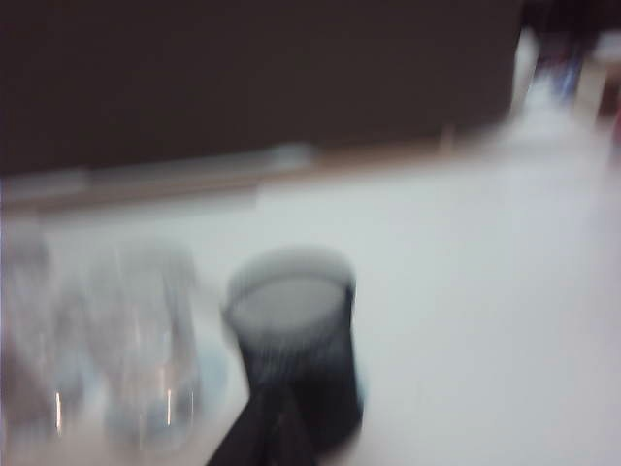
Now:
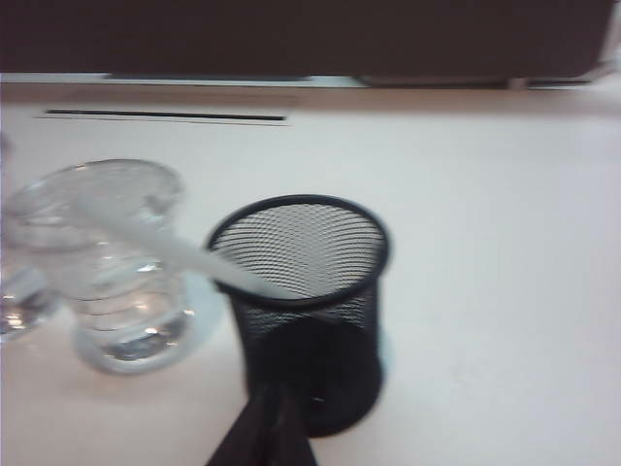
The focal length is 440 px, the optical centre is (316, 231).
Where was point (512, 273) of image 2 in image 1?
[453, 304]
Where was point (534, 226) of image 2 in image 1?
[465, 266]
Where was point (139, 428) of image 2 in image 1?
out of view
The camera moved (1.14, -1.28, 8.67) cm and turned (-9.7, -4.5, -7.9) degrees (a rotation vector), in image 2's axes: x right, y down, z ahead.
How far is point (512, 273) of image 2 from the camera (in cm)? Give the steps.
In image 1: (453, 304)
Lens distortion: small
Corrected for the turn = (453, 304) rotated by (9.7, 4.5, 7.9) degrees = (483, 251)
Disparity in x = 483 - 512 = -29 px
Pixels from centre = 483 - 316 = 167 px
Depth = (focal length · move right - pixels from centre · move ahead) / disparity = (440 · 1.14 - 167 · 8.67) / (-29) = (501.6 - 1447.89) / (-29) = -946.29 / (-29) = 32.6 cm
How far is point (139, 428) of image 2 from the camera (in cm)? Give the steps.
In image 1: out of view, so can't triangulate
Estimated depth ≈ 24.3 cm
